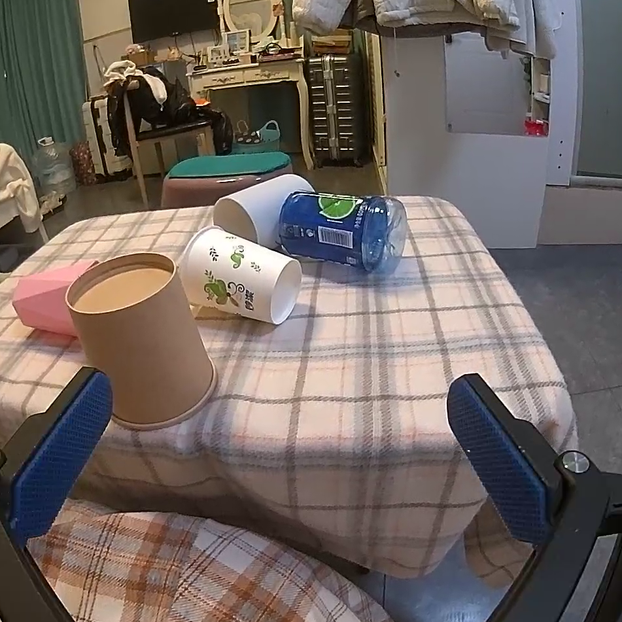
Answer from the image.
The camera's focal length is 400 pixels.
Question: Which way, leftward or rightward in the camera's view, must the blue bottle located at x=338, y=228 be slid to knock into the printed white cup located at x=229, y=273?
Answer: leftward

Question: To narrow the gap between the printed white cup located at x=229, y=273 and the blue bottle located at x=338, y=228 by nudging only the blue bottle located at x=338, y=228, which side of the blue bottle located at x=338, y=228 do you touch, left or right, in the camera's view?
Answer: right

